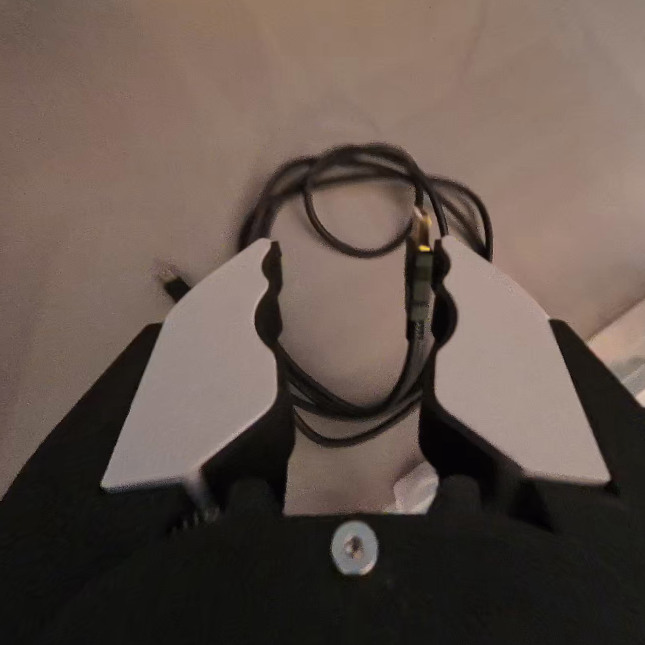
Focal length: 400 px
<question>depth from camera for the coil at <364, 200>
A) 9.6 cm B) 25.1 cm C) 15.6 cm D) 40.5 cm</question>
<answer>B)</answer>
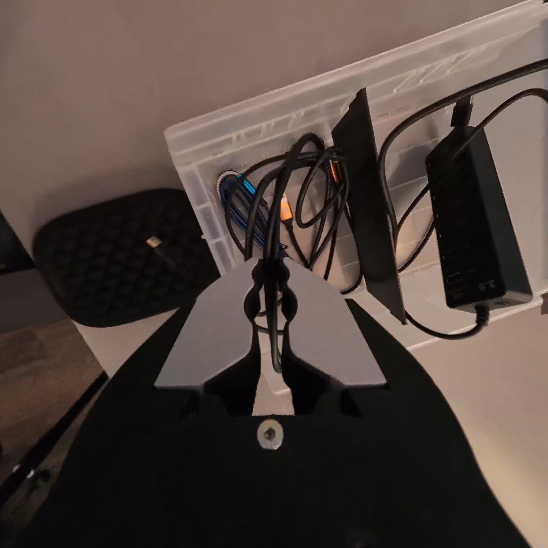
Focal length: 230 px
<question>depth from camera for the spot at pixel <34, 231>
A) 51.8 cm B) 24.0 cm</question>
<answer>B)</answer>
